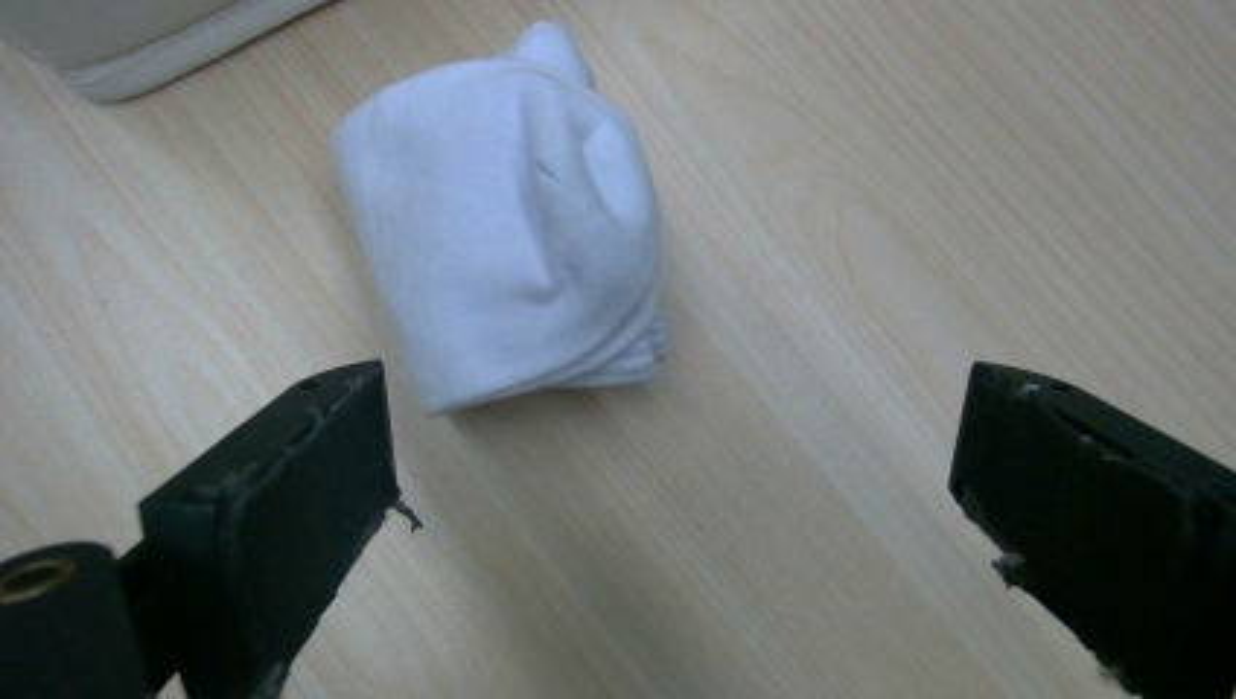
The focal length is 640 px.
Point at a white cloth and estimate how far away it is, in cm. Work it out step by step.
Location: (497, 182)
Edges: (452, 65), (571, 385)
Span in the image = √((571 − 452)² + (385 − 65)²) = 341 px
Actual span ≈ 8.5 cm
Distance = focal length × actual span / span in the image = 640 × 8.5 / 341 = 16.0 cm
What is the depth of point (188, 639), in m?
0.060
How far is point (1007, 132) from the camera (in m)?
0.233
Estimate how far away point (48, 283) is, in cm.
17.1
